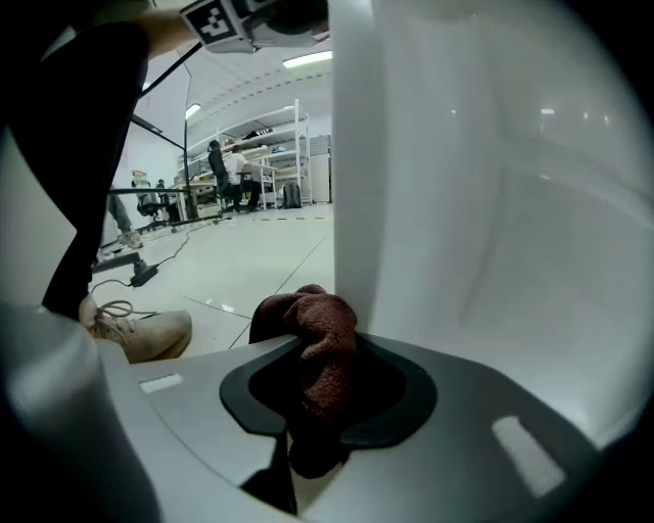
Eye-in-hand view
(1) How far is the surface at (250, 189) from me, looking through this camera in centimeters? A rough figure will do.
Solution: Roughly 232 cm
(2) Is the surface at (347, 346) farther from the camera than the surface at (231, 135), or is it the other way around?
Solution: The surface at (231, 135)
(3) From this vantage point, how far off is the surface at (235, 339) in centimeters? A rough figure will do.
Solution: Roughly 21 cm
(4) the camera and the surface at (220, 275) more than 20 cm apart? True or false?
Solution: True
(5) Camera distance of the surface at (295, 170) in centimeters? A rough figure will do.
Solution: Roughly 264 cm
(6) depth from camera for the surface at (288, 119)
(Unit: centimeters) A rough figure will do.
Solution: Roughly 241 cm
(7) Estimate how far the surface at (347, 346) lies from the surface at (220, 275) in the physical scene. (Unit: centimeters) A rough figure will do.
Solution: Roughly 48 cm
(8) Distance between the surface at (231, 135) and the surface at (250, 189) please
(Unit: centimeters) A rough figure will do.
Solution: Roughly 188 cm
